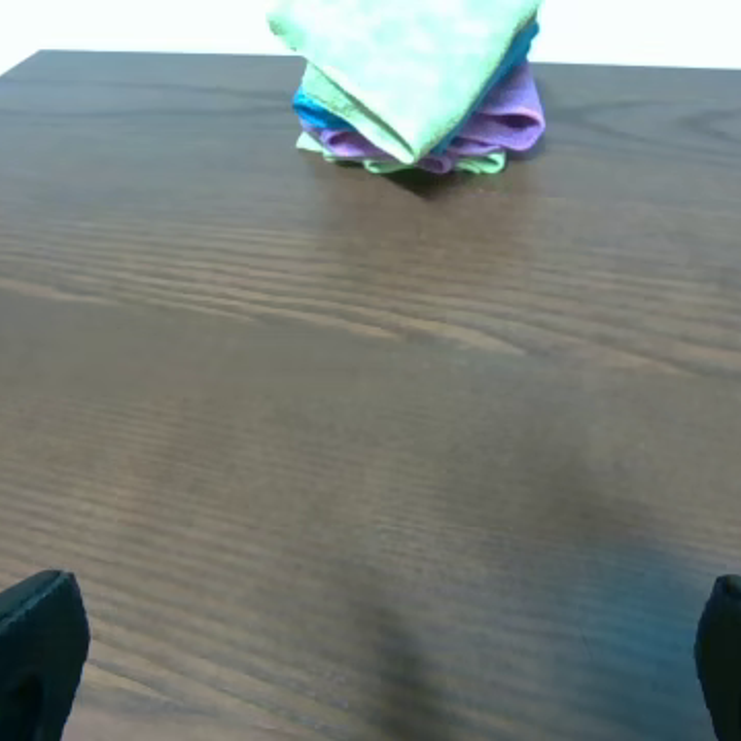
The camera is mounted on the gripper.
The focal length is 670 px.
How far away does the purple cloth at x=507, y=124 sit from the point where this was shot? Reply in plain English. Judging by eye, the purple cloth is 421 millimetres from the camera.
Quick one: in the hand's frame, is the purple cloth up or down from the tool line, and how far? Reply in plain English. Viewed through the wrist-mounted camera, the purple cloth is displaced vertically from the gripper's boresight by 27 millimetres up.
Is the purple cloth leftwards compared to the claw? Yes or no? no
